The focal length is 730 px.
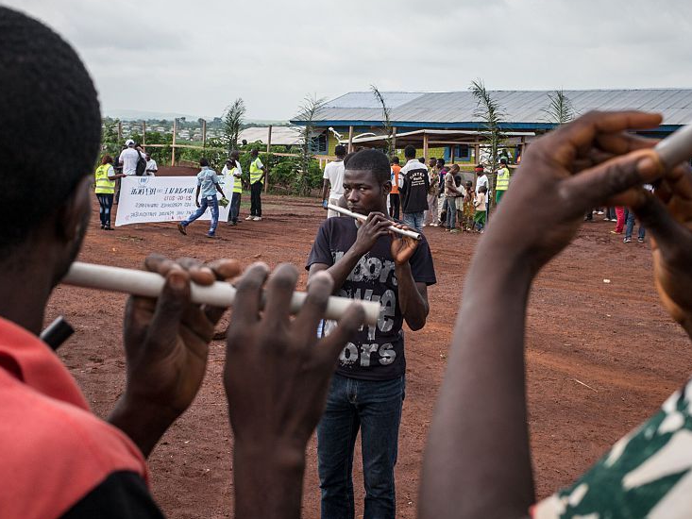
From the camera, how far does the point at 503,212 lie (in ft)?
3.86

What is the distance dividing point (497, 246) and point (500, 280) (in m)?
0.06

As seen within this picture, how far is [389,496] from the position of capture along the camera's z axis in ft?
13.1

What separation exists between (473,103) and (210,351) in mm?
28263

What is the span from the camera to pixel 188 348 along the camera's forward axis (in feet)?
5.54

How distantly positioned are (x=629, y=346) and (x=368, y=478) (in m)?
6.08

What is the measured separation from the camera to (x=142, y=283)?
4.96ft

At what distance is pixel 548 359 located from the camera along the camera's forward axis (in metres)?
8.30

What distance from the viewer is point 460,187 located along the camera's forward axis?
2116 cm

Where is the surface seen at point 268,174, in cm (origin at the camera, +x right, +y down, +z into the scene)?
(-344, -380, 3260)

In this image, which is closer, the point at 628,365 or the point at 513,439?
the point at 513,439

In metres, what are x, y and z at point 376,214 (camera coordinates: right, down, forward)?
(0.17, -0.26, 4.17)

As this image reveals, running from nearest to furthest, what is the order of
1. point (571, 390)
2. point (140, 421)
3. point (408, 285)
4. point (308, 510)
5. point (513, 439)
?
1. point (513, 439)
2. point (140, 421)
3. point (408, 285)
4. point (308, 510)
5. point (571, 390)

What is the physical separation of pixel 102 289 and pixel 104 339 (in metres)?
7.11

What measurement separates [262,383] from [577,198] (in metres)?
0.63

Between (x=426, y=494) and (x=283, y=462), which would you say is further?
(x=283, y=462)

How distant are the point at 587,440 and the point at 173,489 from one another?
3347 millimetres

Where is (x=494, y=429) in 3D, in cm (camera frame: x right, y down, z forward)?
(21, 24, 104)

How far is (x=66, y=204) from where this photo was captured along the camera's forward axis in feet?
4.19

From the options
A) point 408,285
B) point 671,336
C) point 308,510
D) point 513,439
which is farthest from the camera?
point 671,336

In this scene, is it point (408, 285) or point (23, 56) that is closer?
point (23, 56)

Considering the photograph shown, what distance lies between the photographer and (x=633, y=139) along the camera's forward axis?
120cm

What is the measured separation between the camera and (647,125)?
1.23 metres
